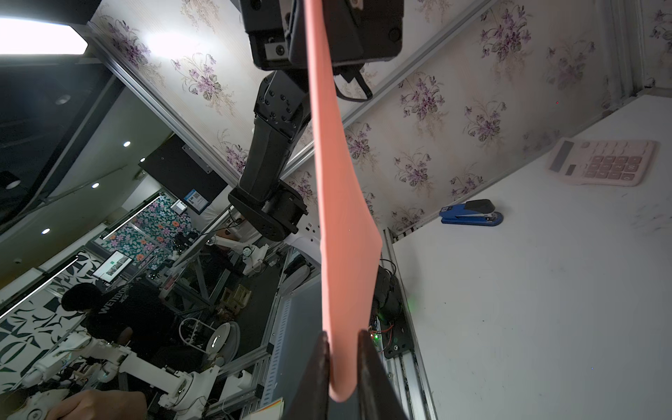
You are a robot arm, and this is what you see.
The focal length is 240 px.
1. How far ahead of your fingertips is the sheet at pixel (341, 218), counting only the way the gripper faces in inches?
I'd say 0.9 in.
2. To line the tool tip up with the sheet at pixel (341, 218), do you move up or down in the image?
Nudge it up.
